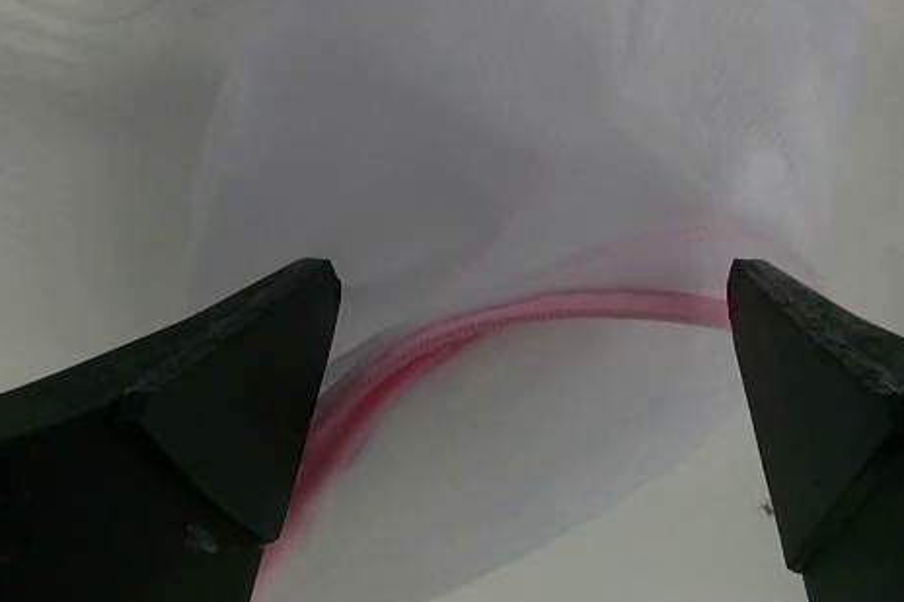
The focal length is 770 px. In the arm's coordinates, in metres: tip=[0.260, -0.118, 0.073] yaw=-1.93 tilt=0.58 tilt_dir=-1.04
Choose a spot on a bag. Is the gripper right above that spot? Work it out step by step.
Bag: pixel (488, 115)
Where the gripper would land: (454, 164)
Error right in the picture ~ 0.009 m
Error up in the picture ~ 0.012 m
Picture right, in the arm's axes = (cos(yaw), sin(yaw)) = (cos(-1.93), sin(-1.93)) = (-0.352, -0.936)
Picture up, in the arm's axes = (-sin(yaw), cos(yaw)) = (0.936, -0.352)
Move = error right * picture right + error up * picture up = 0.009 * (-0.352, -0.936) + 0.012 * (0.936, -0.352) = (0.008, -0.013) m
Target = tip + move = (0.260, -0.118) + (0.008, -0.013) = (0.268, -0.131) m
Length of the move = sqrt(0.008**2 + (-0.013)**2) = 0.015 m
Lined up (within 0.02 m)? 0.015 < 0.02, so yes
